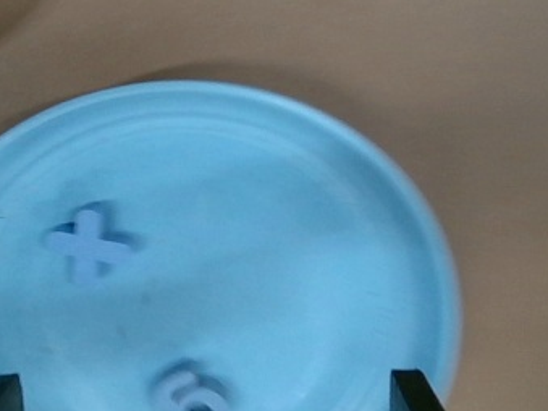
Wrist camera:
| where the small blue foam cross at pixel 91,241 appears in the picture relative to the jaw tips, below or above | Above. |
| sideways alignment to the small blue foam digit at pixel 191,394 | Left 11 millimeters. |
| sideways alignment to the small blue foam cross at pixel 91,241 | Left 45 millimeters. |
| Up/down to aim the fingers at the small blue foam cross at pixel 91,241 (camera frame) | Up. |
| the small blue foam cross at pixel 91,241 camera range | 222 millimeters. |
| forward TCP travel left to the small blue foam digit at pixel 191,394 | 74 millimeters. |
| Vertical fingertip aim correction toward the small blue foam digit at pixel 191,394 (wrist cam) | Down. |
